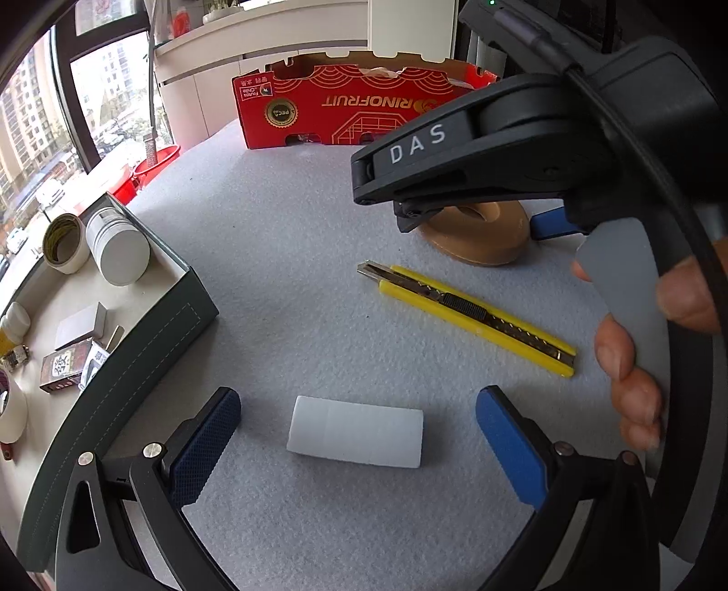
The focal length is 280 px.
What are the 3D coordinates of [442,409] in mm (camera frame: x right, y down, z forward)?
(36, 42, 110)

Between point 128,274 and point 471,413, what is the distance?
0.210 metres

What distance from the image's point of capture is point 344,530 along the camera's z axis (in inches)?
3.24

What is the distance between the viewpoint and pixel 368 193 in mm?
92

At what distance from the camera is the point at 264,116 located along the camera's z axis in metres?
0.220

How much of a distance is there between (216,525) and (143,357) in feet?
0.265

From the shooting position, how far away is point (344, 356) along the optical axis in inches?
4.88

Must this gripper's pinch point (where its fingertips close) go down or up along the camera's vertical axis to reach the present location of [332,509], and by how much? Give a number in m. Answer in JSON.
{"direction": "down", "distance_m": 0.042}

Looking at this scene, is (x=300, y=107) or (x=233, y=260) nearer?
(x=233, y=260)

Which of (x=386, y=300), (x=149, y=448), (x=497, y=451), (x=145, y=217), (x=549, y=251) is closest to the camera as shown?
(x=149, y=448)

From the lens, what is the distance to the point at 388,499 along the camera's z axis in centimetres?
9.0

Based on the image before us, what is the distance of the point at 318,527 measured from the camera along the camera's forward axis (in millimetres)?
83

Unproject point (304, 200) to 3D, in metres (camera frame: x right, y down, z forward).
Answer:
(-0.039, -0.081, 0.192)

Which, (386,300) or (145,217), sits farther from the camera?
(145,217)

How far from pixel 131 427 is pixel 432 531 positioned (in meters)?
0.148

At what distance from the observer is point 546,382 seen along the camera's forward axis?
4.46 inches

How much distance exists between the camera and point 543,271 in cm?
15.3

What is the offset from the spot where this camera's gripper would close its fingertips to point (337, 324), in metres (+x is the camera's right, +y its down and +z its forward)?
(-0.009, -0.028, 0.003)

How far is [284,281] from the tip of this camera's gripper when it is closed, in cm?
6.7

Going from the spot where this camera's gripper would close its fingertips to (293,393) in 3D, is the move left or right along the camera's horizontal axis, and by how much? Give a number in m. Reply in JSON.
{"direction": "left", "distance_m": 0.027}

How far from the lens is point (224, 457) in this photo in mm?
97

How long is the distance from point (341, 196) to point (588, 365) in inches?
7.86

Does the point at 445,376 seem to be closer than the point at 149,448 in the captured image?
No

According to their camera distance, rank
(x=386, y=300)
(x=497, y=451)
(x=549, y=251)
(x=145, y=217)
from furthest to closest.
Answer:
1. (x=145, y=217)
2. (x=549, y=251)
3. (x=386, y=300)
4. (x=497, y=451)

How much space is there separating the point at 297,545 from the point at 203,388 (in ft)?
0.269

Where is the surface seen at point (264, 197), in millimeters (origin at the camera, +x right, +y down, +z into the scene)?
(-72, -87, 196)

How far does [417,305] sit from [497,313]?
4.1 centimetres
